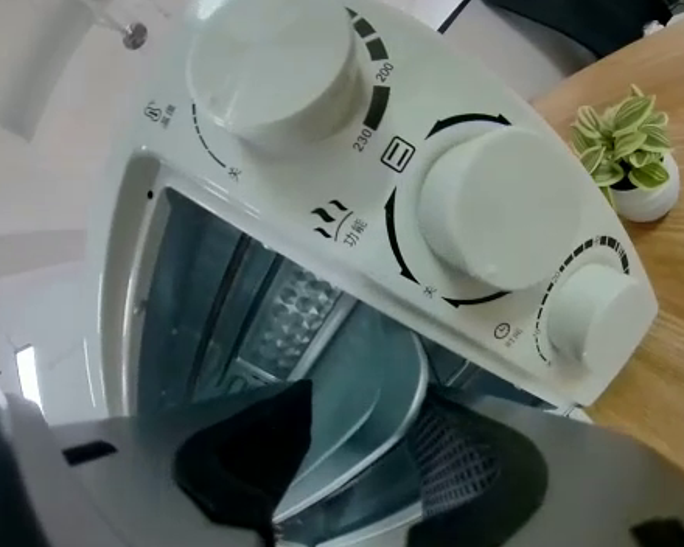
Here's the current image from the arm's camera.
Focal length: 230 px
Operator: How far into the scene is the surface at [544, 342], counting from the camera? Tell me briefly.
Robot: Roughly 6.6cm from the viewpoint.
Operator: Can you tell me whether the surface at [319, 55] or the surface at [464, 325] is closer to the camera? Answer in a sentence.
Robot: The surface at [319, 55] is in front.
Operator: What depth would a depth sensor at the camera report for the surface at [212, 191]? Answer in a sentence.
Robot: It's roughly 6.2cm from the lens.
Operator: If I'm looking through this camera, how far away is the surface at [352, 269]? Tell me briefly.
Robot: Close to 6.4cm.
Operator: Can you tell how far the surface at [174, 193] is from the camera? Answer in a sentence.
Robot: The depth is 7.1cm.
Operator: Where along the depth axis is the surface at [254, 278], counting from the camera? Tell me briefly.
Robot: Maybe 27.7cm.
